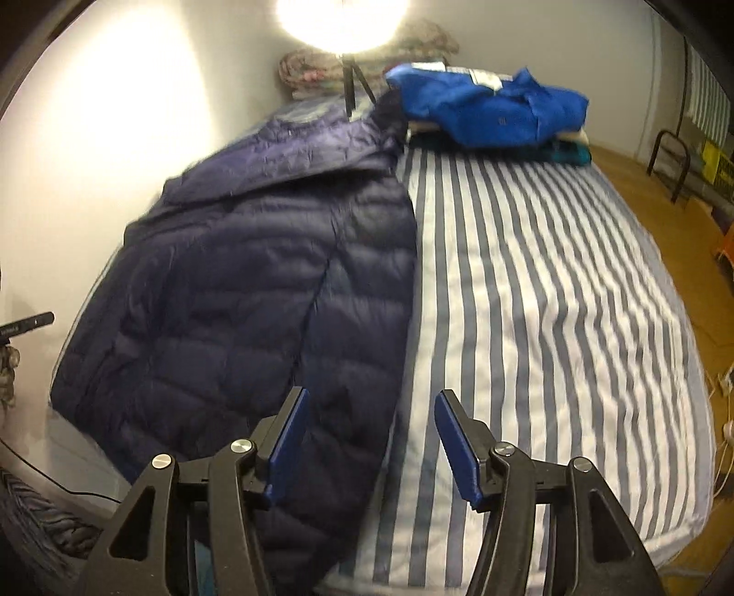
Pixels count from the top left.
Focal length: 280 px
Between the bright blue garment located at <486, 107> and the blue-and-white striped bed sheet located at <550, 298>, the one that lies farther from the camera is the bright blue garment.
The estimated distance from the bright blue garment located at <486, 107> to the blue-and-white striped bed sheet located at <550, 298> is 29.6 centimeters.
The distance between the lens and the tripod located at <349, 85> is 55.6 centimeters.
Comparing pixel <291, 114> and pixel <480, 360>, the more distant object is pixel <291, 114>.
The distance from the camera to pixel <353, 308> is 21.4 centimeters.
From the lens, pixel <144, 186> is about 51.3 centimeters away.
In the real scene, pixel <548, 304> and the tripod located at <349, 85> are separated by 72.0 centimeters, point to point.
